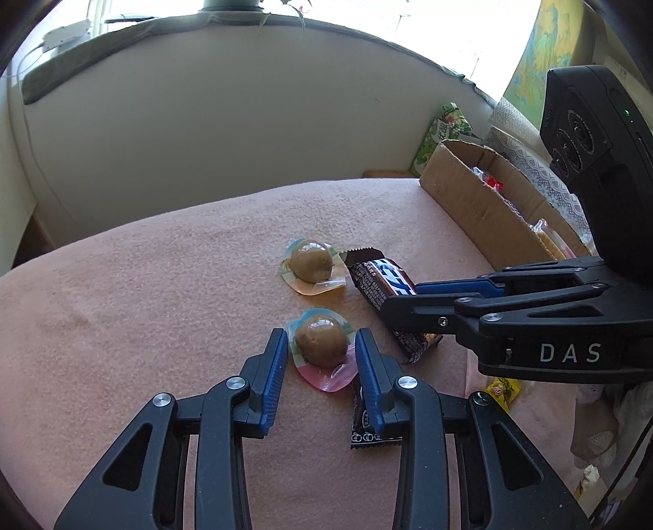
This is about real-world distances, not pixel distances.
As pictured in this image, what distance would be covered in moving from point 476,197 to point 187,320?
0.252m

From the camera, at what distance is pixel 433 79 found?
55.1cm

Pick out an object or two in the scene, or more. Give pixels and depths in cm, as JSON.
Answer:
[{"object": "fragile domed jelly cup", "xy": [323, 347], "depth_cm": 11.7}]

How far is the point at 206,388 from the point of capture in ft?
0.336

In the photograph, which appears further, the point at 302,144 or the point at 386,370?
the point at 302,144

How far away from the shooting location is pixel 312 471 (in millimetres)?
89

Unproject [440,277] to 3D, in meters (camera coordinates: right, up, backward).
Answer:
(0.092, -0.006, -0.181)

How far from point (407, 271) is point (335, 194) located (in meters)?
0.091

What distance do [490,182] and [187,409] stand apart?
354 mm

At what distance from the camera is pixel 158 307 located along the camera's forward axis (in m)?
0.120

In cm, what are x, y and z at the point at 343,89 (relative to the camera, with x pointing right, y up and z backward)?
(5.4, 44.5, -50.1)

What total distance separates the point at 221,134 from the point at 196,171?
0.103m

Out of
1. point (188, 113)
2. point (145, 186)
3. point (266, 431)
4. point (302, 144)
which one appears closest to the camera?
point (266, 431)

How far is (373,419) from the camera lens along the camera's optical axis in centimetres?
7.1

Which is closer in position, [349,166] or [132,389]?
[132,389]

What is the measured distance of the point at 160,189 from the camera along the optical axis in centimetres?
47.7

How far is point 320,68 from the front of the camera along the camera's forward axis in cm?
43.1

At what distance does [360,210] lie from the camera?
0.206m
